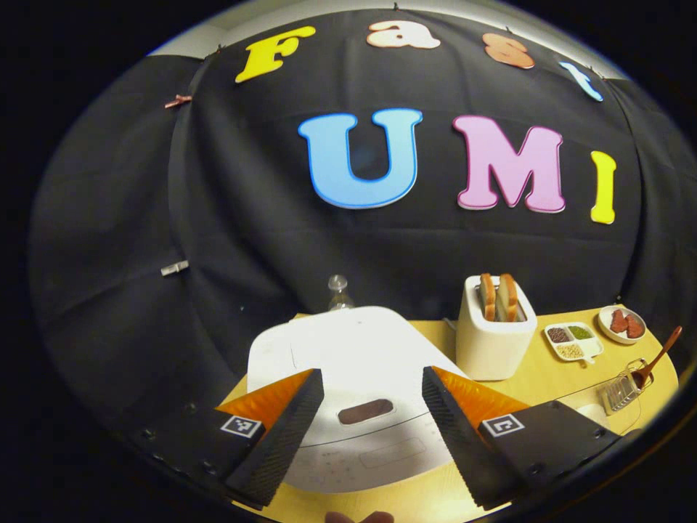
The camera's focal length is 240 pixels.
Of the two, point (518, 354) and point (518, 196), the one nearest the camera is point (518, 354).
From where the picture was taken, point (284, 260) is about 695 mm away.
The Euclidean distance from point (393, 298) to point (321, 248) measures 268 mm.
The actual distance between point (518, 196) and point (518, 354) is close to 472 mm.
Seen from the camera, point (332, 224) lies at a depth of 629 mm.
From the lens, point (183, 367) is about 605 mm away.
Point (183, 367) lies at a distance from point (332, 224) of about 788 mm.
